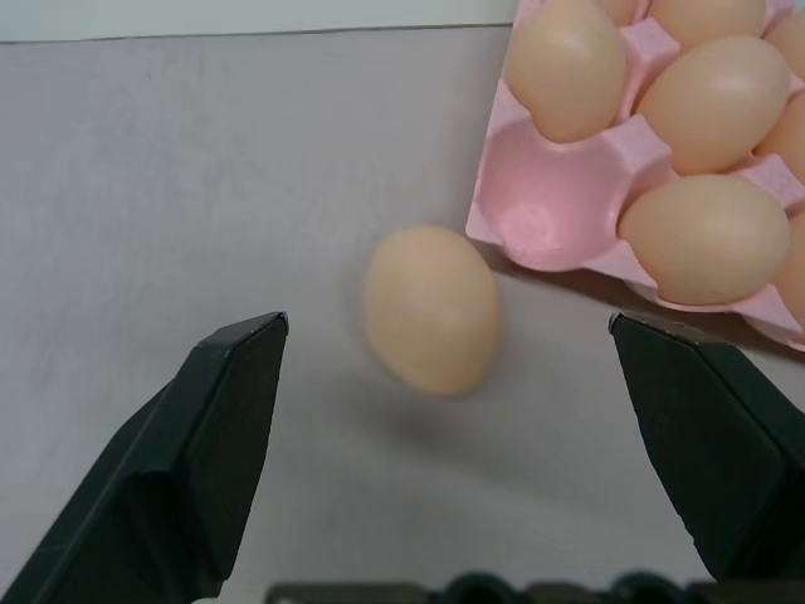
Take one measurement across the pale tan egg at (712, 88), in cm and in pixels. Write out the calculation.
Physical size ≈ 3.8 cm
Endpoints: (689, 53), (751, 147)
Size in pixels = √((751 − 689)² + (147 − 53)²) = 113 px
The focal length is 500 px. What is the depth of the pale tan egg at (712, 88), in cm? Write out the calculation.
Depth = focal length × physical size ÷ size in pixels = 500 × 3.8 ÷ 113 = 16.8 cm
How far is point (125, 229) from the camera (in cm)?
16.2
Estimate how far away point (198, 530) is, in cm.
6.4
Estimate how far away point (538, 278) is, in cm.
17.8
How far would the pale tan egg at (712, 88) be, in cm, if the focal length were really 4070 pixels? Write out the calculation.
Depth = focal length × physical size ÷ size in pixels = 4070 × 3.8 ÷ 113 = 136.9 cm
